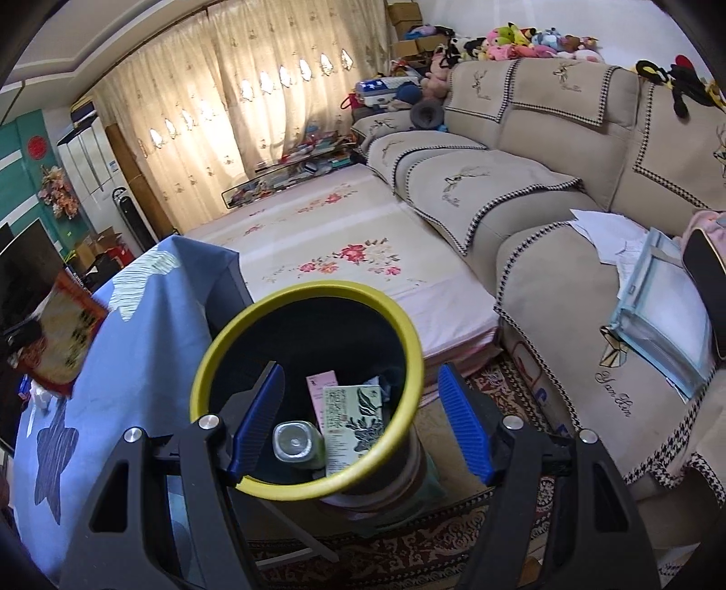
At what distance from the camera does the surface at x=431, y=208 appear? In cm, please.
It's roughly 102.4 cm from the lens.
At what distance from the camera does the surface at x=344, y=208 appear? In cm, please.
It's roughly 160.0 cm from the lens.
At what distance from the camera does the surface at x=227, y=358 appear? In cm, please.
It's roughly 29.0 cm from the lens.
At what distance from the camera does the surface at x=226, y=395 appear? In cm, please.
It's roughly 27.5 cm from the lens.
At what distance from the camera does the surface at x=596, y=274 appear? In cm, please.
It's roughly 43.7 cm from the lens.
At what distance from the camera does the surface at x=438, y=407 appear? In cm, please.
It's roughly 81.8 cm from the lens.
